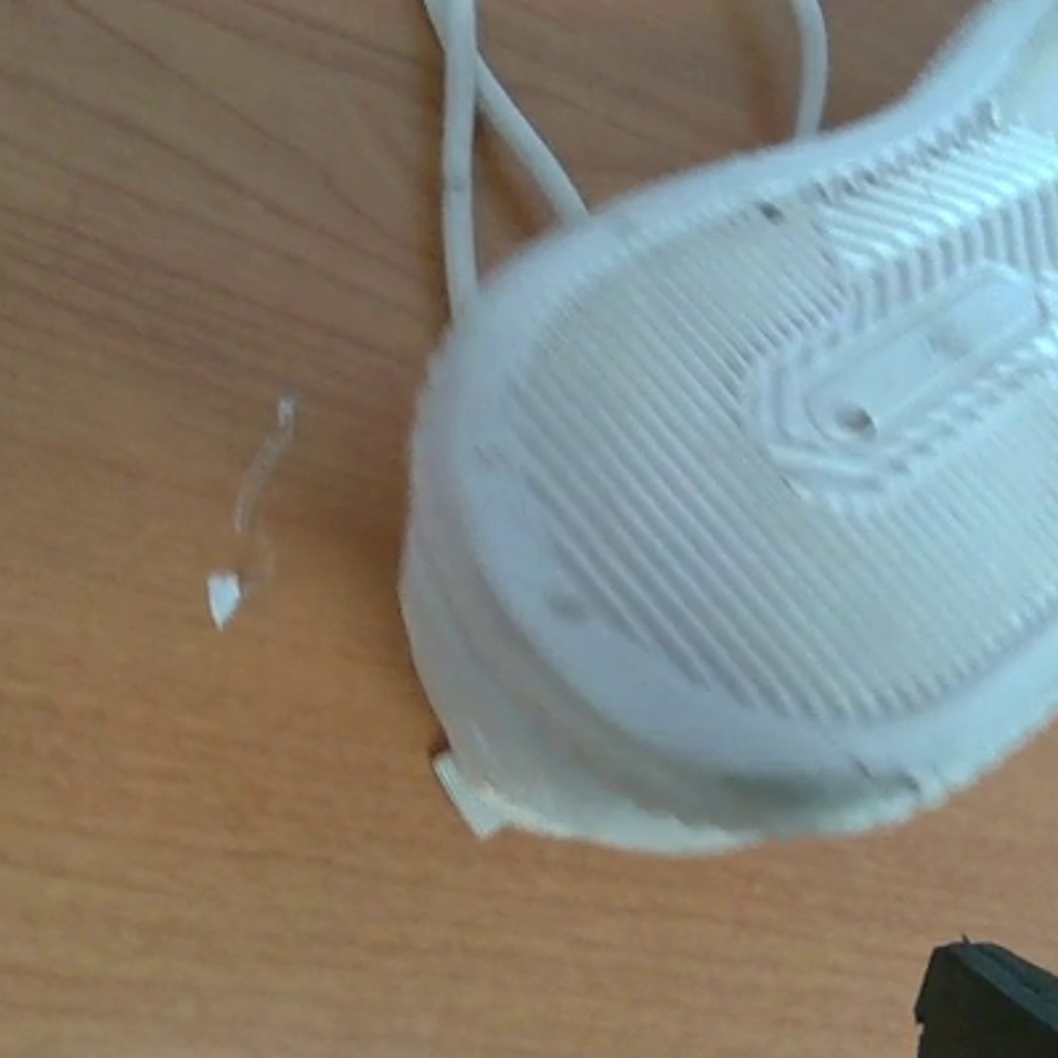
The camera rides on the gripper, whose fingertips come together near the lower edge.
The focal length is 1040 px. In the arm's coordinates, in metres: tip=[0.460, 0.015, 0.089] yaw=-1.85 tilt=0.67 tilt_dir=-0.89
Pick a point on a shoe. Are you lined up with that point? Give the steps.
Shoe: at (815, 462)
Going straight down, the gripper lands at: (243, 897)
Offset right in the picture ~ 0.045 m
Offset up in the picture ~ 0.056 m
Picture right, in the arm's axes = (cos(yaw), sin(yaw)) = (cos(-1.85), sin(-1.85)) = (-0.276, -0.961)
Picture up, in the arm's axes = (-sin(yaw), cos(yaw)) = (0.961, -0.276)
Move = offset right * picture right + offset up * picture up = 0.045 * (-0.276, -0.961) + 0.056 * (0.961, -0.276) = (0.041, -0.059) m
New position = tip + move = (0.460, 0.015) + (0.041, -0.059) = (0.501, -0.044) m
Length of the move = sqrt(0.041**2 + (-0.059)**2) = 0.072 m
Lined up (within 0.02 m)? 0.072 >= 0.02, so no
